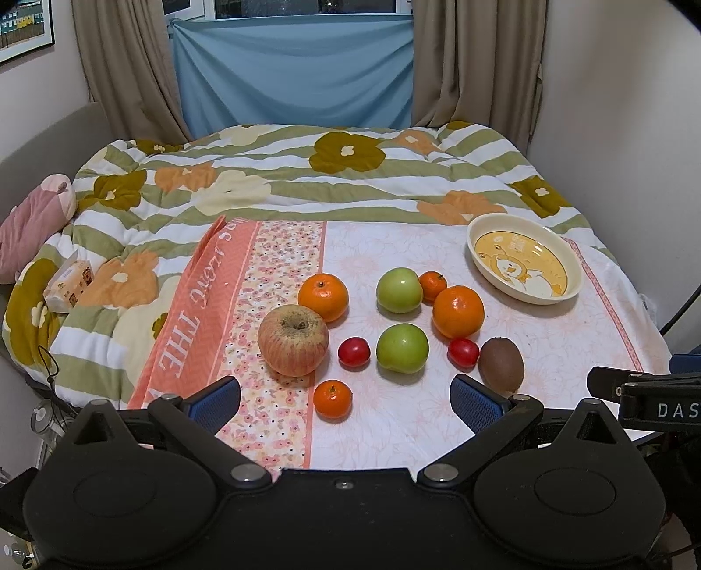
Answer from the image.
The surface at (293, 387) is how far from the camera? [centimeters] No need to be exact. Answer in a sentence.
I'd estimate 33 cm.
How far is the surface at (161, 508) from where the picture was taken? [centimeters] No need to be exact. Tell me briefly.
Around 4 cm.
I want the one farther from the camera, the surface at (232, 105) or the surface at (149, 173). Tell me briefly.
The surface at (232, 105).
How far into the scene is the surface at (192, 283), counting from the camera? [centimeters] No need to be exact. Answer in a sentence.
It's 37 cm away.
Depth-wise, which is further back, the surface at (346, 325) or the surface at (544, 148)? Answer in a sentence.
It would be the surface at (544, 148).
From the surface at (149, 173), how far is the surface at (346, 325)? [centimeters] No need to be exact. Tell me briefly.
approx 99 cm
